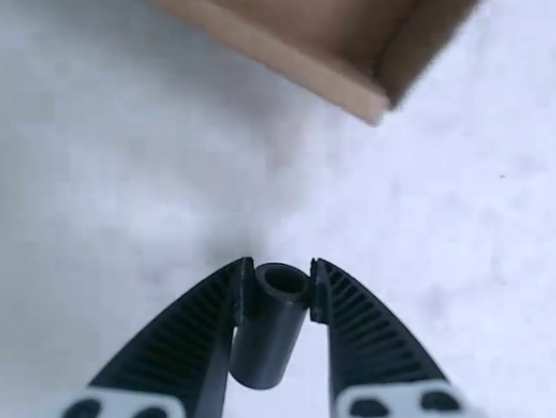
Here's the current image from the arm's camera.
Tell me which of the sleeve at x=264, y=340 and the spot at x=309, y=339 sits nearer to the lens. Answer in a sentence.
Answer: The sleeve at x=264, y=340 is nearer.
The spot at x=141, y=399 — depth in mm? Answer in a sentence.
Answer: The depth is 76 mm.
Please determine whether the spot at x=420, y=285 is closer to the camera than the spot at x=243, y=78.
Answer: No.
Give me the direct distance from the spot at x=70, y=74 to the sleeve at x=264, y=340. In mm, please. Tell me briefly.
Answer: About 98 mm.
